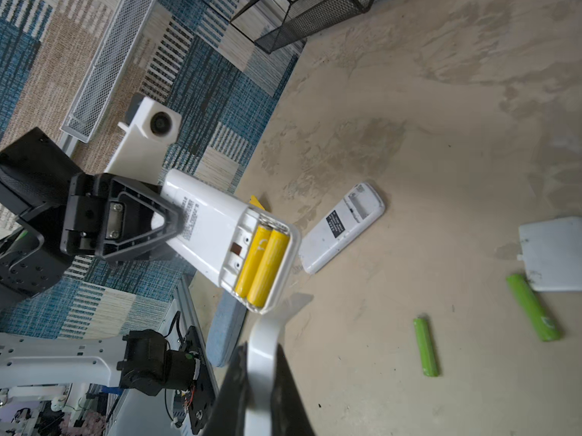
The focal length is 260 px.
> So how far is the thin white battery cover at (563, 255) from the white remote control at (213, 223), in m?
0.243 metres
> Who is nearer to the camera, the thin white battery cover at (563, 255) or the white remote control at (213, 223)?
the white remote control
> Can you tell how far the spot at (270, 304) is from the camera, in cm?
14.9 centimetres
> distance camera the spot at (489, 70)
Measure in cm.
29.8 centimetres
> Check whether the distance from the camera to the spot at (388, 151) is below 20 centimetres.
no
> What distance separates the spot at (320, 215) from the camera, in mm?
407 millimetres
